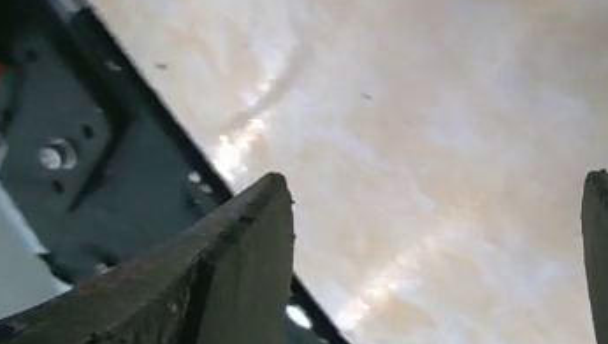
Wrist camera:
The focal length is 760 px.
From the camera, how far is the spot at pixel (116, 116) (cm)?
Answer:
31.0 cm.
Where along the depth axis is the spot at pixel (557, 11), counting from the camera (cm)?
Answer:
17.9 cm.
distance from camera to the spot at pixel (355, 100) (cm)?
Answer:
23.5 cm.
